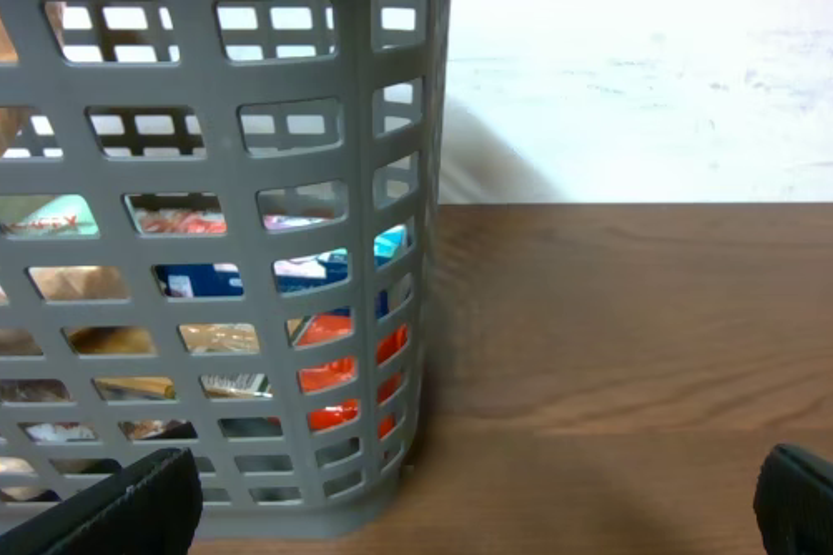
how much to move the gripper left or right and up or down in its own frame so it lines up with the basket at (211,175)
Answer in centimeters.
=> Go 6.7 cm left and 4.3 cm up.
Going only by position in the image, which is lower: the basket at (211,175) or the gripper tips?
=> In the image, the gripper tips appear lower than the basket at (211,175).
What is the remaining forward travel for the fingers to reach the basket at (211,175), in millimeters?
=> Approximately 65 mm.
